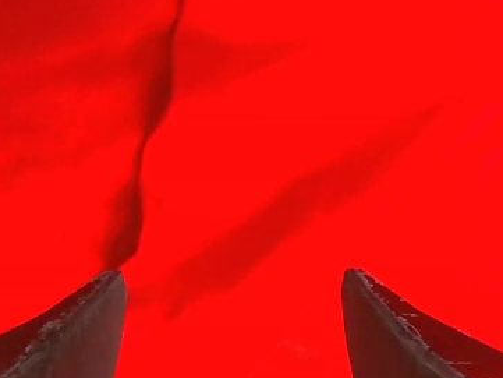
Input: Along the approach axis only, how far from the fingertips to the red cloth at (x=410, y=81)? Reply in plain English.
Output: Looks like 10.0 cm.
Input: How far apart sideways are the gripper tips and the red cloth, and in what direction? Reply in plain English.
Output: 7.1 cm right, roughly.
